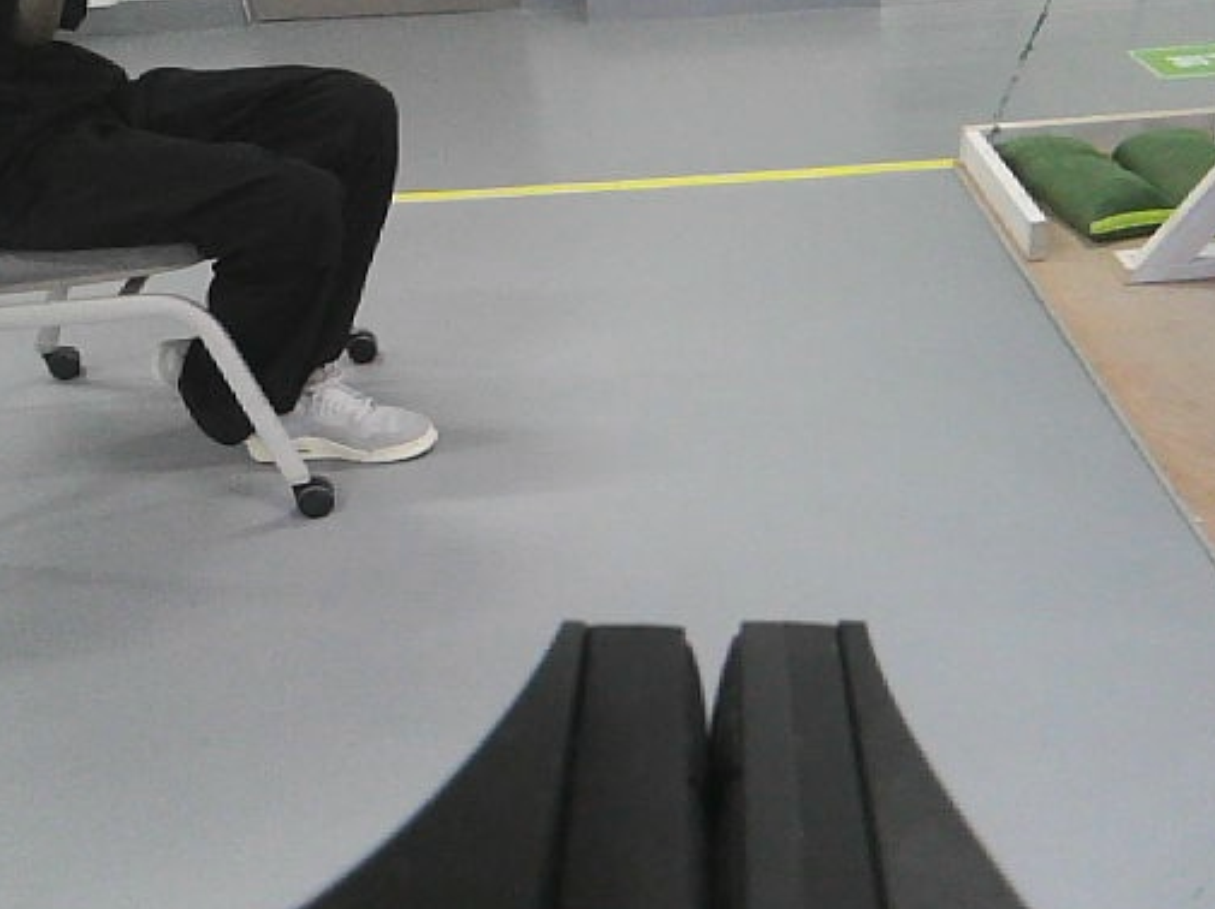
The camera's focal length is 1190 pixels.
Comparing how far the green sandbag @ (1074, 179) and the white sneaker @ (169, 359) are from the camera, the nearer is the white sneaker.
